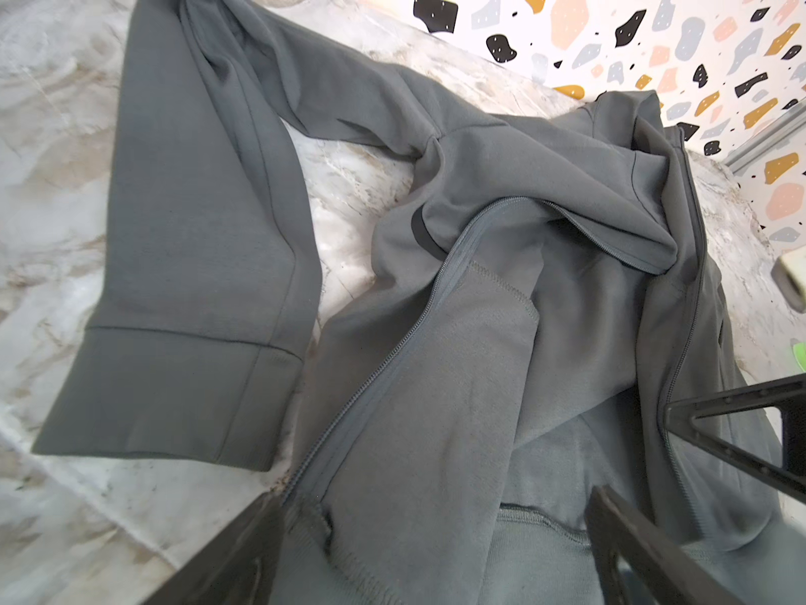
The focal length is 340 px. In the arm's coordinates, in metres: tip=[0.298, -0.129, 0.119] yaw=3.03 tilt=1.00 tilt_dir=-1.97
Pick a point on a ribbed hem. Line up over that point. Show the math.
Ribbed hem: at (159, 394)
Where the gripper would land: (348, 511)
Offset right in the picture ≈ -0.095 m
Offset up in the picture ≈ 0.046 m
Picture right, in the arm's axes = (cos(yaw), sin(yaw)) = (cos(3.03), sin(3.03)) = (-0.994, 0.111)
Picture up, in the arm's axes = (-sin(yaw), cos(yaw)) = (-0.111, -0.994)
Move = offset right · picture right + offset up · picture up = -0.095 · (-0.994, 0.111) + 0.046 · (-0.111, -0.994) = (0.089, -0.056) m
New position = tip + move = (0.298, -0.129) + (0.089, -0.056) = (0.387, -0.185) m
Length of the move = √(0.089² + (-0.056)²) = 0.105 m
Lined up before the move (within 0.02 m)? 0.105 ≥ 0.02, so no
